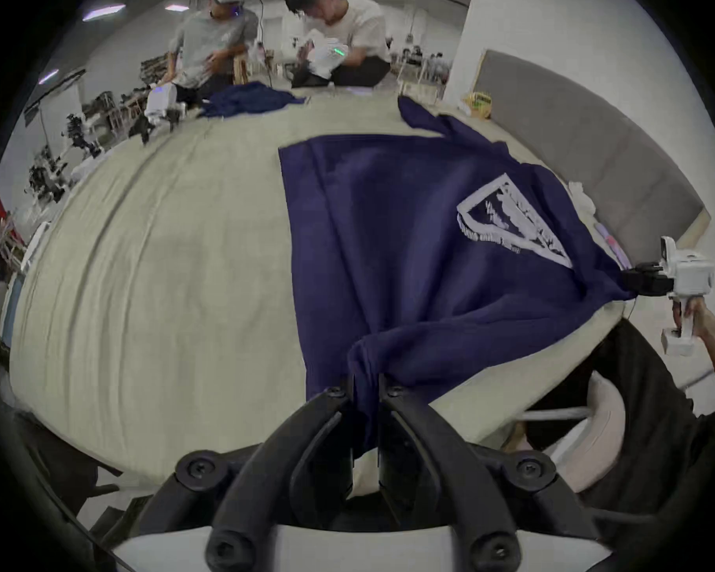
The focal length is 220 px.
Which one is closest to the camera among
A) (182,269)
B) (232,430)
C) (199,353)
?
(232,430)

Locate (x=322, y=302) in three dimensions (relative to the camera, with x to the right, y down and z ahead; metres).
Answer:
(-0.028, 0.013, 0.172)

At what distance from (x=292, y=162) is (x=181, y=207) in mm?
175

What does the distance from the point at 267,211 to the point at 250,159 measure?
0.509 ft

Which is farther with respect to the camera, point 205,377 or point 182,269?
point 182,269

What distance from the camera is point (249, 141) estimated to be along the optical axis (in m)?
0.346

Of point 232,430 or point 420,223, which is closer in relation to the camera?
point 232,430

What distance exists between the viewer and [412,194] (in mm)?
251

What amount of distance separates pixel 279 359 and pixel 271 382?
2.0cm

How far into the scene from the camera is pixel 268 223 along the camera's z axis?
0.237 m

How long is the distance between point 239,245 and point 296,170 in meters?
0.122

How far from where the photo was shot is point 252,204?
9.89 inches

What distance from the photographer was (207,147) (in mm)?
339

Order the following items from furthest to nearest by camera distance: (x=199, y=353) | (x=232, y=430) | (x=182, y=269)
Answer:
(x=182, y=269), (x=199, y=353), (x=232, y=430)

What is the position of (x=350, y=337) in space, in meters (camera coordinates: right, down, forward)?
(-0.006, 0.037, 0.159)

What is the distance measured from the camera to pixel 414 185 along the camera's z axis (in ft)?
0.858

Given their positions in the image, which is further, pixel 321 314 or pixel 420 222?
pixel 420 222

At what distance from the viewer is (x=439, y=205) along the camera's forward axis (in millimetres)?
251

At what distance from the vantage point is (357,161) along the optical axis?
0.263 meters

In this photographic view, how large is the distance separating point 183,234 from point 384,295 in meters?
0.253

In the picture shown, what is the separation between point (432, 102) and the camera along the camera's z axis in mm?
627

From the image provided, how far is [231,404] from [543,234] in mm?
464

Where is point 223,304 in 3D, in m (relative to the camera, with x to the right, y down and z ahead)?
(-0.125, 0.017, 0.185)
